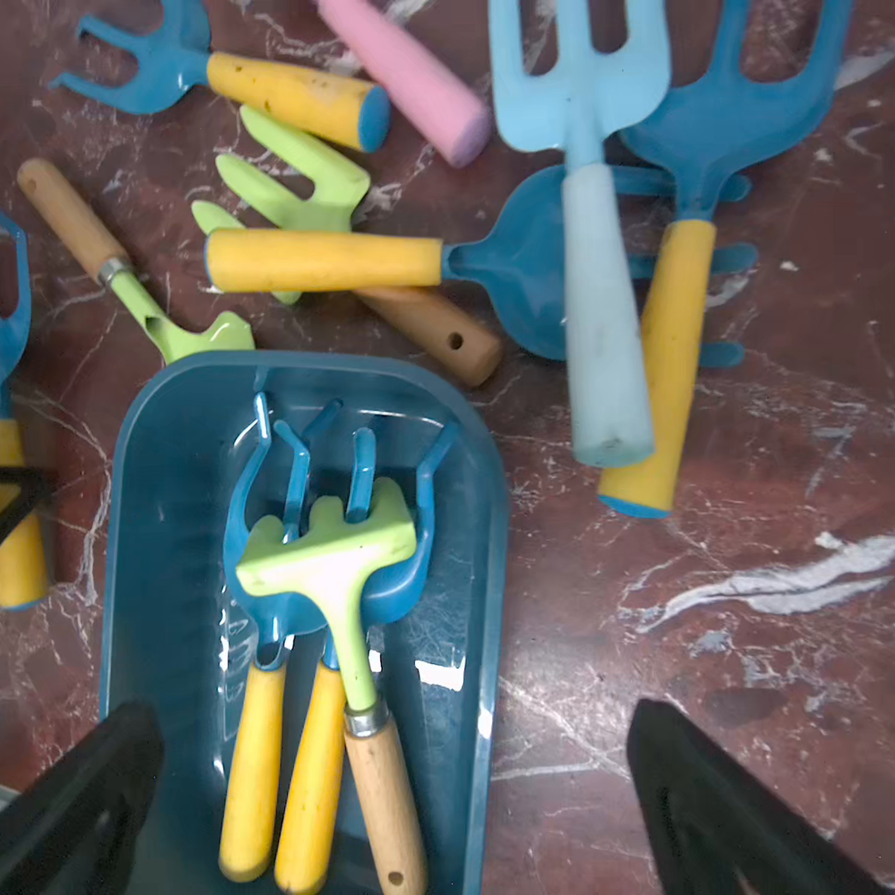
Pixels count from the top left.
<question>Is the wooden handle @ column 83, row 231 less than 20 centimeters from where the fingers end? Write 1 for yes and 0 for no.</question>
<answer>0</answer>
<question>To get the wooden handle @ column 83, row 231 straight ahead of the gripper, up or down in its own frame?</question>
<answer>up</answer>
